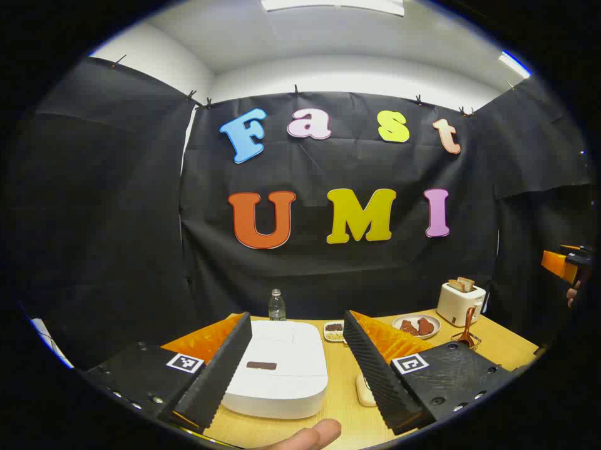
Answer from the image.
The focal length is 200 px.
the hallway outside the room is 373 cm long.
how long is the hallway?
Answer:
the hallway is 373 cm long.
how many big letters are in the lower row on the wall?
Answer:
there are three letters in the lower row.
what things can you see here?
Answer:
i can see a rounded white appliance, a clear bottle, a toaster with bread in it, a plate of food, colorful letters and part of a hand.
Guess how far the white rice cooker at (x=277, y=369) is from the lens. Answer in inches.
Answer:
9.7 inches
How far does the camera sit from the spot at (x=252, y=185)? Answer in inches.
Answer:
37.6 inches
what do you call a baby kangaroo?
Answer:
a baby kangaroo is called a joey.
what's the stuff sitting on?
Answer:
a light wood-coloured table
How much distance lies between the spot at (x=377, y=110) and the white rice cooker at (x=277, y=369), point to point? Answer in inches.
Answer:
52.4 inches
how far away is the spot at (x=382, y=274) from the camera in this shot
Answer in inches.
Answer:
37.9 inches
